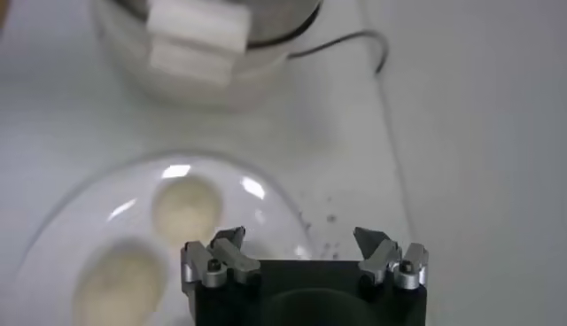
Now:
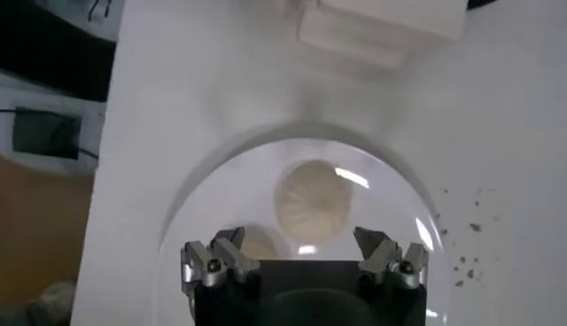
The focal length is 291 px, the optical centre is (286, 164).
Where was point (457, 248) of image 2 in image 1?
[321, 238]
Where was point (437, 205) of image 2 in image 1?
[298, 205]
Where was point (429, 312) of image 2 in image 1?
hidden
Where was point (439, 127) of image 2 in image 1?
[291, 145]
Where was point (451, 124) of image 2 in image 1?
[300, 142]
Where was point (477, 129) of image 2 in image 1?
[320, 145]
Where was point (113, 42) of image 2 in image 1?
hidden
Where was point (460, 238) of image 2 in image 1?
[321, 230]
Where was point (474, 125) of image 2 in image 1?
[317, 142]
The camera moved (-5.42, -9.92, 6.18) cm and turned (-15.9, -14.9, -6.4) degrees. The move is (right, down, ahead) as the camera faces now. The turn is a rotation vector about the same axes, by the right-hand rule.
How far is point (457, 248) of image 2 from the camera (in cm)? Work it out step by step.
Match in image 1: (321, 238)
Lens distortion: small
With the camera's turn undone = (321, 238) rotated by (15.9, 14.9, 6.4) degrees = (395, 165)
Shift in y = 165 - 248 = -83 px
Pixels from centre = 165 - 164 = 1 px
Depth = (focal length * move down - pixels from centre * move ahead) / shift = (291 * (-9.92) - 1 * 6.18) / (-83) = (-2886.72 - 6.18) / (-83) = -2892.9 / (-83) = 34.9 cm
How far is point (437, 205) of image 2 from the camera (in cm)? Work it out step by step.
Match in image 1: (298, 205)
Lens distortion: small
With the camera's turn undone = (298, 205) rotated by (15.9, 14.9, 6.4) degrees = (376, 129)
Shift in y = 129 - 205 = -76 px
Pixels from centre = 129 - 164 = -35 px
Depth = (focal length * move down - pixels from centre * move ahead) / shift = (291 * (-9.92) - (-35) * 6.18) / (-76) = (-2886.72 - (-216.3)) / (-76) = -2670.42 / (-76) = 35.1 cm
